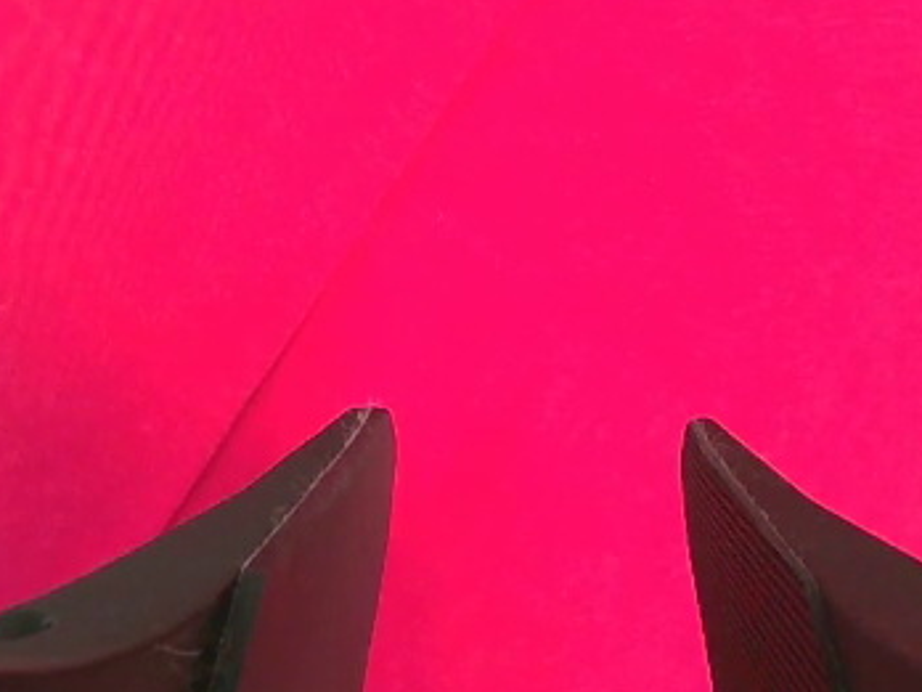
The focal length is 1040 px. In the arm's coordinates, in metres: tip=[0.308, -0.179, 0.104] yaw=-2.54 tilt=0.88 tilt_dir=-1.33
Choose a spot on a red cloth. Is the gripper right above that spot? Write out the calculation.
Red cloth: at (539, 70)
Going straight down, the gripper lands at: (380, 368)
Offset right in the image ≈ 0.036 m
Offset up in the image ≈ 0.067 m
Image right, in the arm's axes = (cos(yaw), sin(yaw)) = (cos(-2.54), sin(-2.54)) = (-0.824, -0.566)
Image up, in the arm's axes = (-sin(yaw), cos(yaw)) = (0.566, -0.824)
Move = offset right × image right + offset up × image up = 0.036 × (-0.824, -0.566) + 0.067 × (0.566, -0.824) = (0.008, -0.076) m
Goal = tip + move = (0.308, -0.179) + (0.008, -0.076) = (0.316, -0.255) m
Distance to move = √(0.008² + (-0.076)²) = 0.076 m
Lined up (within 0.02 m)? 0.076 ≥ 0.02, so no
